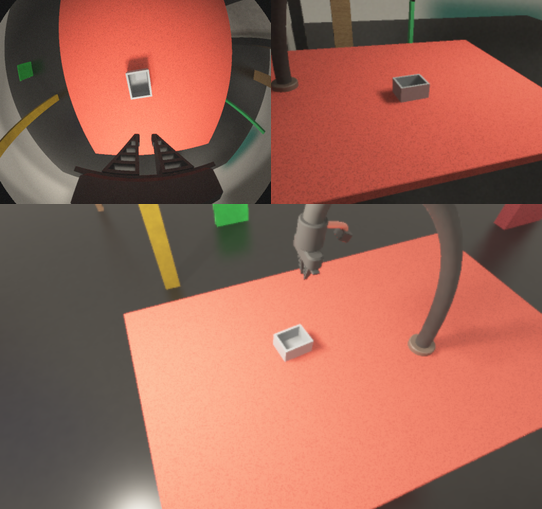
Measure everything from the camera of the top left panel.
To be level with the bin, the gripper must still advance 312 mm.
